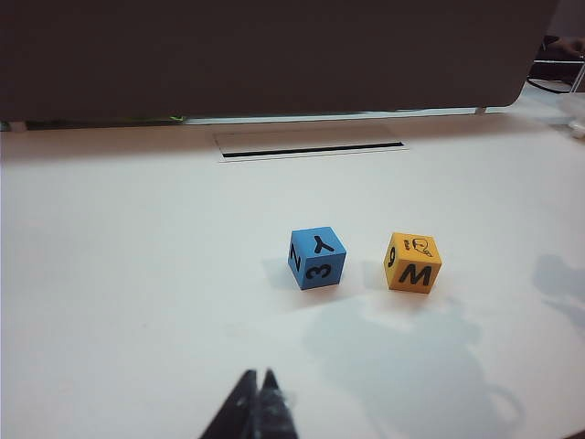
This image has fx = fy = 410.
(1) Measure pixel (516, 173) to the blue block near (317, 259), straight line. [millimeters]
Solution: That's roughly 544 mm.
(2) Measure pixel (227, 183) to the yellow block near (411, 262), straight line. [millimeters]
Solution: That's roughly 315 mm.
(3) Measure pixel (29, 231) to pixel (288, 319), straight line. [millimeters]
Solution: That's roughly 333 mm.
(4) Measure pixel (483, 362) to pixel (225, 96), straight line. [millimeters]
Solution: That's roughly 607 mm.
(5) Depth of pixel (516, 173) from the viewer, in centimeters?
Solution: It's 81 cm away.
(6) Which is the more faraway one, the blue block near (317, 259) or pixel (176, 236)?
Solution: My answer is pixel (176, 236).
